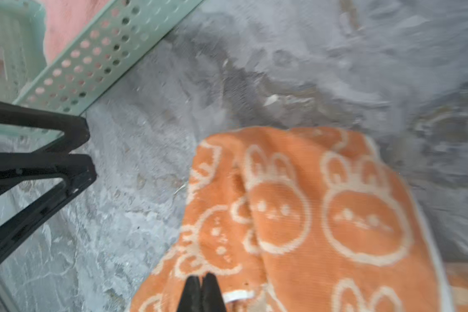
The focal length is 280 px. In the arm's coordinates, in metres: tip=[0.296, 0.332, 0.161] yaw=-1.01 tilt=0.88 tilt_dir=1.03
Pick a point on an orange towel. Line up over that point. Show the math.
Orange towel: at (306, 227)
Going straight down, the gripper lands at: (273, 255)
Offset right in the image ≈ 0.021 m
Offset up in the image ≈ 0.016 m
Image right, in the arm's axes = (cos(yaw), sin(yaw)) = (cos(-1.01), sin(-1.01)) = (0.532, -0.847)
Image up, in the arm's axes = (-sin(yaw), cos(yaw)) = (0.847, 0.532)
Move = offset right × image right + offset up × image up = 0.021 × (0.532, -0.847) + 0.016 × (0.847, 0.532) = (0.025, -0.009) m
Target = tip + move = (0.296, 0.332) + (0.025, -0.009) = (0.321, 0.323) m
Distance to move = √(0.025² + (-0.009)²) = 0.027 m
Lined up already (within 0.02 m)? 0.027 ≥ 0.02, so no
